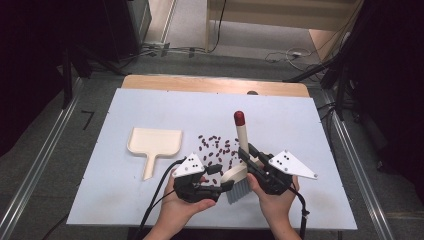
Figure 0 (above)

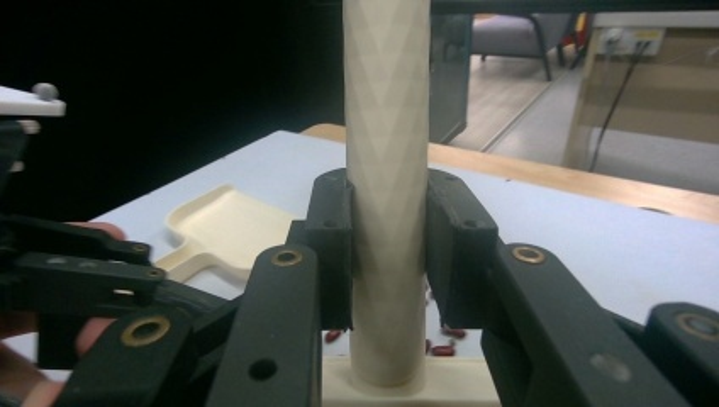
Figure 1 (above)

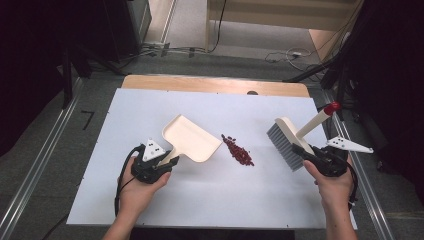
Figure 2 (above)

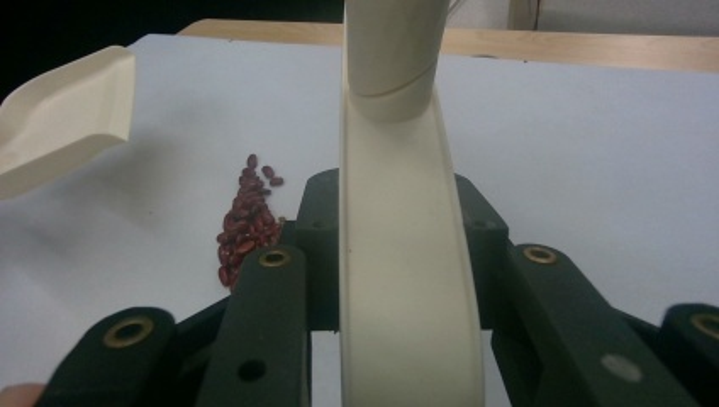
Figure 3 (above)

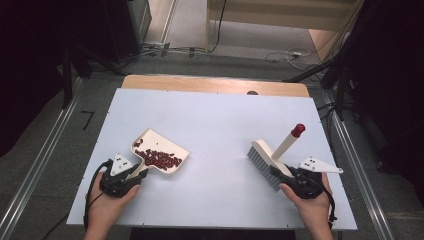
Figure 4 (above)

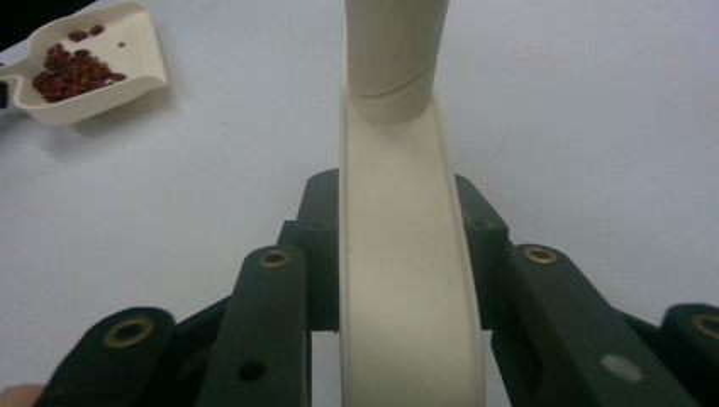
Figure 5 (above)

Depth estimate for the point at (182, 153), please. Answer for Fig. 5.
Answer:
around 26.4 centimetres
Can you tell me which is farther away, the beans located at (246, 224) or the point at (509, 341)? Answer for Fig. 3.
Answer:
the beans located at (246, 224)
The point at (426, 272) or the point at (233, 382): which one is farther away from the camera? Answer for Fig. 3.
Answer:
the point at (426, 272)
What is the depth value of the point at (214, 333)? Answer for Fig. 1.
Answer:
around 6.7 centimetres
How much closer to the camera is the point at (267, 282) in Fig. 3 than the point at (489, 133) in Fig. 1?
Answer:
221.9 centimetres
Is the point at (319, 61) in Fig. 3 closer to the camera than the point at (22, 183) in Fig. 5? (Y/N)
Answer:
N
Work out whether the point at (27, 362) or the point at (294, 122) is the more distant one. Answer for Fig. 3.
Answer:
the point at (294, 122)
